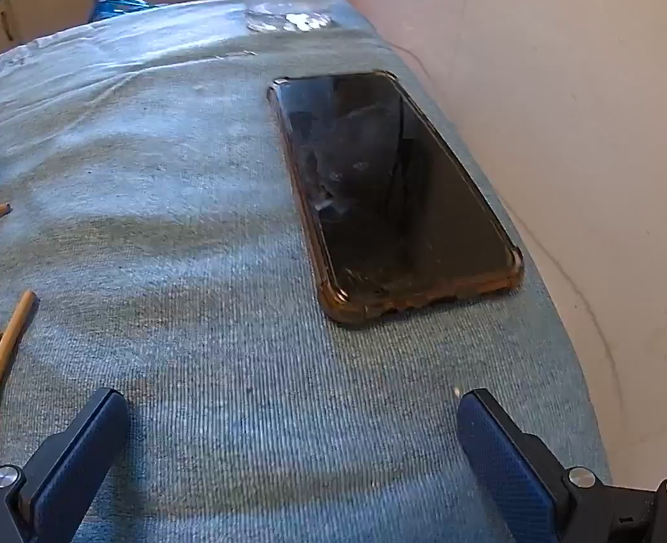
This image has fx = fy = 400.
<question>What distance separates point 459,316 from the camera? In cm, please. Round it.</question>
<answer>13 cm.</answer>
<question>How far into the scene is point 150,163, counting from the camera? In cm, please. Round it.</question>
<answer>The camera is 16 cm from point 150,163.</answer>
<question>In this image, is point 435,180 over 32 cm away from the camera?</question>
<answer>No.</answer>
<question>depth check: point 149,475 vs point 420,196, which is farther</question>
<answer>Point 420,196.</answer>
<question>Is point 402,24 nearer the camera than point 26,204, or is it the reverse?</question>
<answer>I'd say point 26,204.</answer>
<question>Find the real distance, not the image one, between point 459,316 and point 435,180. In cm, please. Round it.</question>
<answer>Somewhere around 6 cm.</answer>
